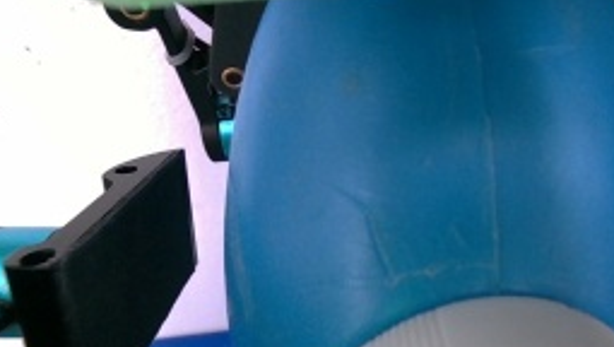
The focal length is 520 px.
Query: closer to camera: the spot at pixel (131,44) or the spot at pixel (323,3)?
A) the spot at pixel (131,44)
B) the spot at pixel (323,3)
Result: B) the spot at pixel (323,3)
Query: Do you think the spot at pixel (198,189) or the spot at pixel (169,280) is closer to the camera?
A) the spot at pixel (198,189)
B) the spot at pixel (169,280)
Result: B) the spot at pixel (169,280)
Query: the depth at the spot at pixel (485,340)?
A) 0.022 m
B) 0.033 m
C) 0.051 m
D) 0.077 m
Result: C) 0.051 m
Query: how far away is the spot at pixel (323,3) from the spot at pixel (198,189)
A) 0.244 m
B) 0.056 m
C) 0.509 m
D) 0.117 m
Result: A) 0.244 m
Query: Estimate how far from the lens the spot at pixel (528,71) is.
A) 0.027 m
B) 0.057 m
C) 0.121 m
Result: B) 0.057 m
